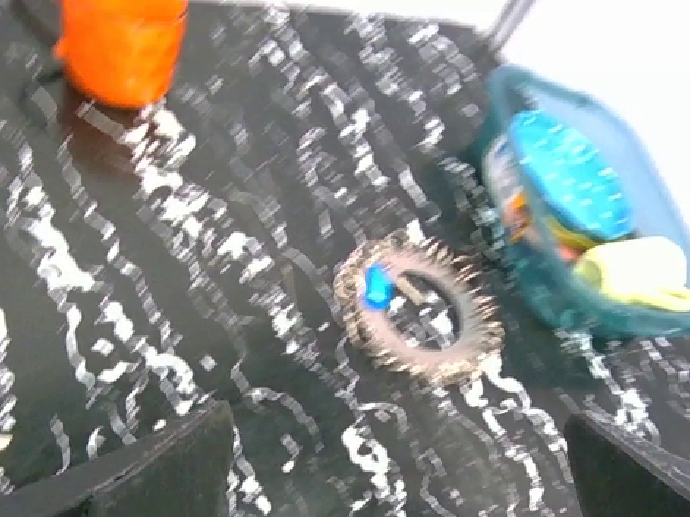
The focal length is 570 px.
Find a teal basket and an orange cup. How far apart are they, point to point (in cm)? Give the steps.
Teal basket: at (569, 303), depth ~ 57.4 cm
Orange cup: at (122, 32), depth ~ 43.4 cm
Difference across the image ~ 43.0 cm
Depth difference = 57.4 - 43.4 = 14.0 cm
Straight-line distance = sqrt(difference across the image**2 + depth difference**2) = sqrt(43.0**2 + 14.0**2) = 45.2 cm
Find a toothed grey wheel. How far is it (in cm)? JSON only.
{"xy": [428, 259], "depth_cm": 57.6}
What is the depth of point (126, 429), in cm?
36.4
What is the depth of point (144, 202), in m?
0.45
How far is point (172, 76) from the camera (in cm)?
53.6
